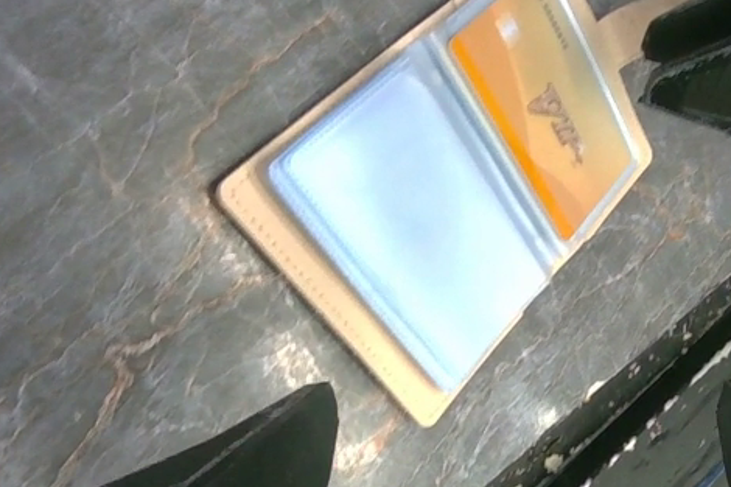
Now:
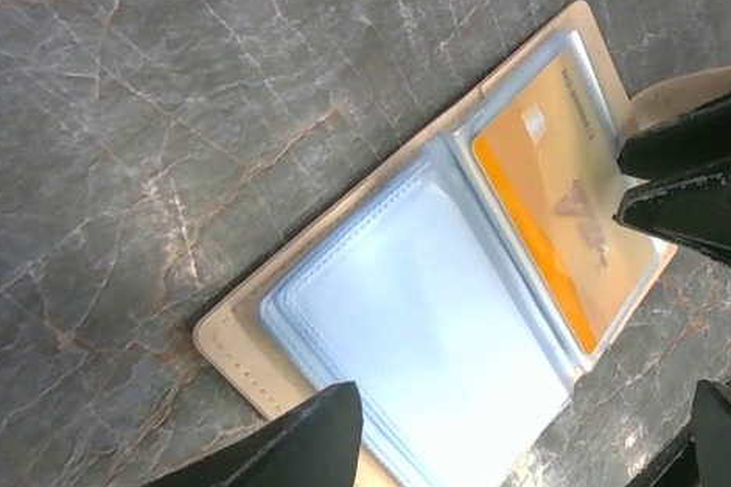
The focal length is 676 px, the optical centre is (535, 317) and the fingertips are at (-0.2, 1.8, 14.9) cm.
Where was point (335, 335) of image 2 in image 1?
[332, 199]
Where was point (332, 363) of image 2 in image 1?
[331, 223]
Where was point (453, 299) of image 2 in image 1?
[436, 181]
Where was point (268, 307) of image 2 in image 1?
[275, 171]
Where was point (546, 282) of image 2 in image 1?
[523, 173]
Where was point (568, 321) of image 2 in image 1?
[545, 211]
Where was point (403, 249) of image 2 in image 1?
[389, 133]
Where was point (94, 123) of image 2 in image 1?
[133, 16]
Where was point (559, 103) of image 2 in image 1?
[531, 14]
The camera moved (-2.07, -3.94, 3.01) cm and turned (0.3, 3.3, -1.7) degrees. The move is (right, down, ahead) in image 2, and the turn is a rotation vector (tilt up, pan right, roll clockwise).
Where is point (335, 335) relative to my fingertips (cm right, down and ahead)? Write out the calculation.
Same point in image 1: (332, 199)
Lens distortion: small
Corrected for the turn = (332, 199) rotated by (-0.3, -3.3, 1.7) degrees = (293, 194)
Shift in y = 194 - 335 = -141 px
Pixels from centre = 194 - 317 = -123 px
Depth = (focal length * move down - pixels from centre * move ahead) / shift = (676 * (-3.94) - (-123) * 3.01) / (-141) = (-2663.44 - (-370.23)) / (-141) = -2293.21 / (-141) = 16.3 cm
Right of the camera = (x - centre x) * depth / focal length = (335 - 535) * 16.3 / 676 = -4.8 cm
Down from the camera = (y - centre y) * depth / focal length = (335 - 317) * 16.3 / 676 = 0.4 cm
Offset = (right, down, depth) - fingertips = (-4.8, 0.4, 16.3) - (-0.2, 1.8, 14.9) = (-4.6, -1.4, 1.4) cm
Between the fingers? no
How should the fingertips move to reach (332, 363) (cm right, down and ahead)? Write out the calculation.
Same point in image 1: (331, 223)
Lens distortion: small
Corrected for the turn = (331, 223) rotated by (-0.3, -3.3, 1.7) degrees = (291, 218)
Shift in y = 218 - 363 = -145 px
Pixels from centre = 218 - 317 = -99 px
Depth = (focal length * move down - pixels from centre * move ahead) / shift = (676 * (-3.94) - (-99) * 3.01) / (-145) = (-2663.44 - (-297.99)) / (-145) = -2365.45 / (-145) = 16.3 cm
Right of the camera = (x - centre x) * depth / focal length = (332 - 535) * 16.3 / 676 = -4.9 cm
Down from the camera = (y - centre y) * depth / focal length = (363 - 317) * 16.3 / 676 = 1.1 cm
Offset = (right, down, depth) - fingertips = (-4.9, 1.1, 16.3) - (-0.2, 1.8, 14.9) = (-4.7, -0.7, 1.4) cm
Between the fingers? maybe
